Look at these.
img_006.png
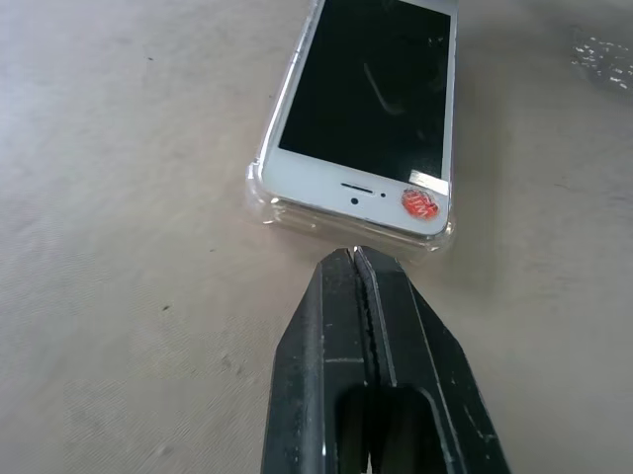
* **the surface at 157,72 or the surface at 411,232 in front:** surface at 411,232
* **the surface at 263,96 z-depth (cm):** 15.2
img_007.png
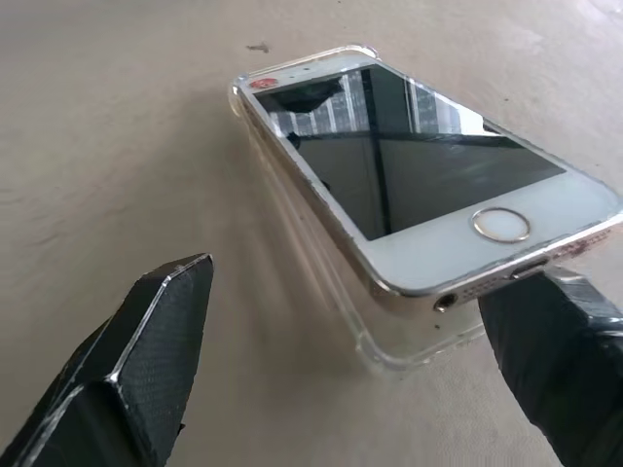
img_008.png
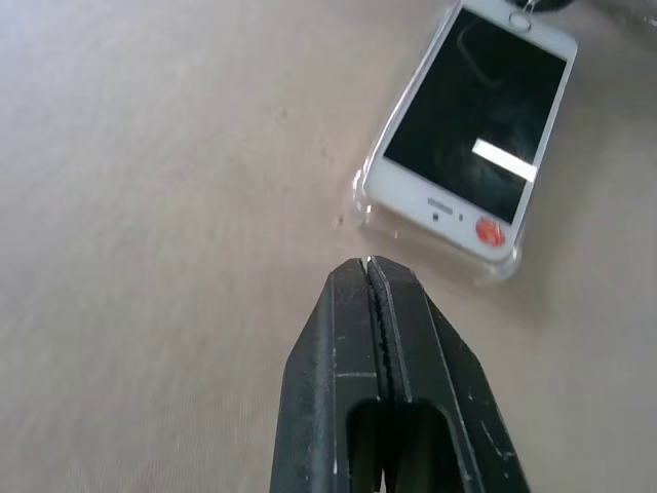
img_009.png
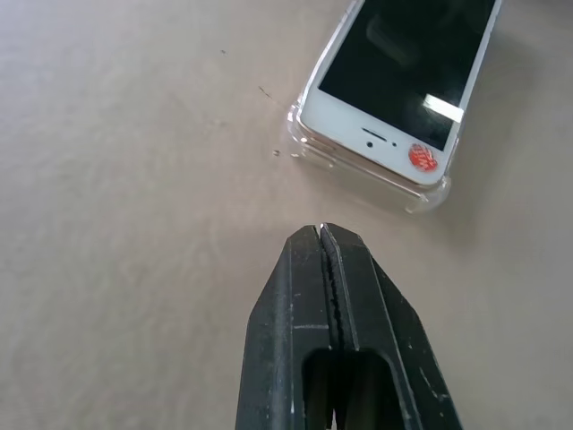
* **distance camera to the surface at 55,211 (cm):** 10.2
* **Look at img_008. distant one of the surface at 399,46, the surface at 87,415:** surface at 399,46
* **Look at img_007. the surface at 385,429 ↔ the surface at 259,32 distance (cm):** 18.3
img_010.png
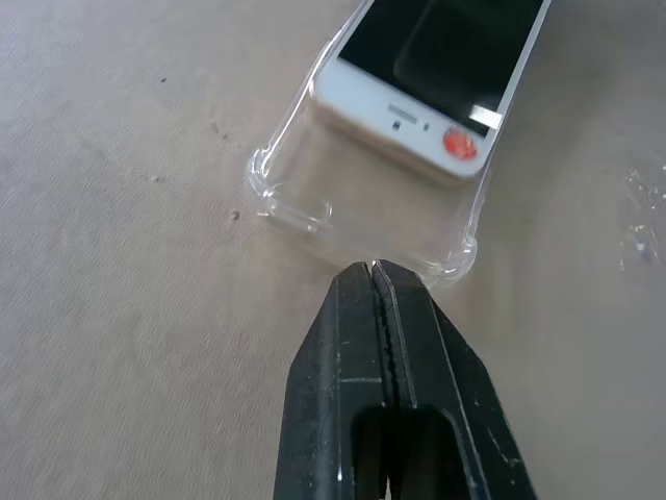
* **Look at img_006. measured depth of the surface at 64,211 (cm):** 11.6
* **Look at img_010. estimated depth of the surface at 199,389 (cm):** 9.5
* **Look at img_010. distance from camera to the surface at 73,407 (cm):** 8.8
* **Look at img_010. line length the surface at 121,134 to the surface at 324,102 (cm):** 5.7
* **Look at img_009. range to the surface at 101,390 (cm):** 8.8
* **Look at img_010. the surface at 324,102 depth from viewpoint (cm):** 11.6
